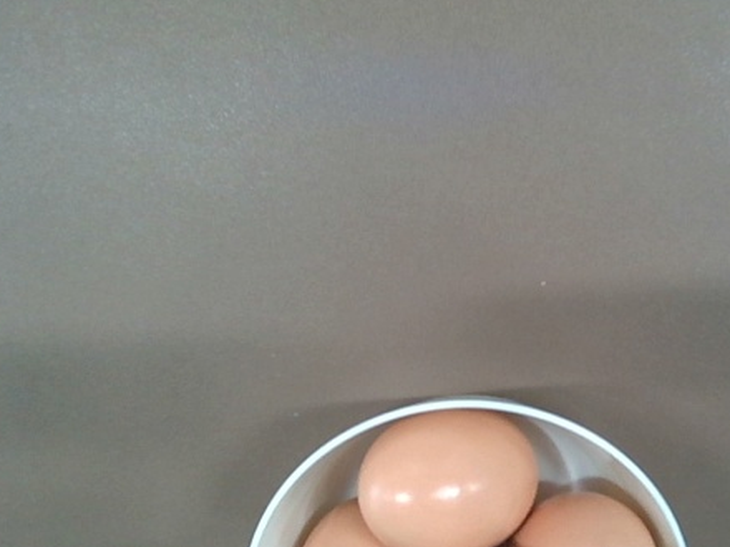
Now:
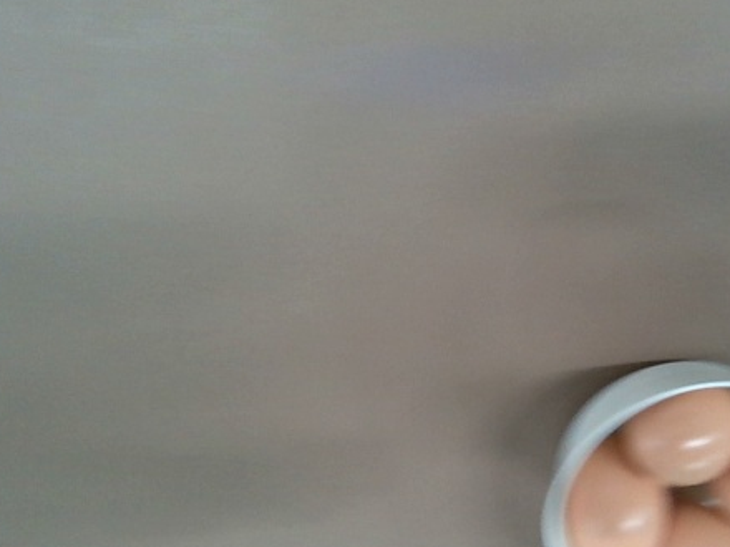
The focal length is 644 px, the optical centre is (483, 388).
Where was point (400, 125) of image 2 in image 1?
[63, 57]
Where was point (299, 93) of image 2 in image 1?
out of view
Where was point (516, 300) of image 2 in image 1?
[229, 303]
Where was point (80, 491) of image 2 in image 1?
out of view
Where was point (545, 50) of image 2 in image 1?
out of view
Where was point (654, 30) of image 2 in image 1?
out of view
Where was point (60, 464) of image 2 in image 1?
out of view
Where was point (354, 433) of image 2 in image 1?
[21, 476]
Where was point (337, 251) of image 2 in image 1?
out of view
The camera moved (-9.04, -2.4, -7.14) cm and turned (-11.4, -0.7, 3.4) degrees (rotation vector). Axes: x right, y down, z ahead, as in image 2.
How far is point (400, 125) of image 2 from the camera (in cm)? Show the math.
Match in image 1: (63, 57)
Lens distortion: small
With the camera's turn undone = (63, 57) rotated by (11.4, 0.7, -3.4) degrees = (-6, -92)
Shift in x = -6 - 400 = -406 px
Pixels from centre = -6 - 483 = -489 px
Depth = (focal length * move right - pixels from centre * move ahead) / shift = (644 * (-9.04) - (-489) * (-7.14)) / (-406) = (-5821.76 - 3491.46) / (-406) = -9313.22 / (-406) = 22.9 cm
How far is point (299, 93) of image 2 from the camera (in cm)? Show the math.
Match in image 1: out of view, so can't triangulate
Depth ~ 22.2 cm
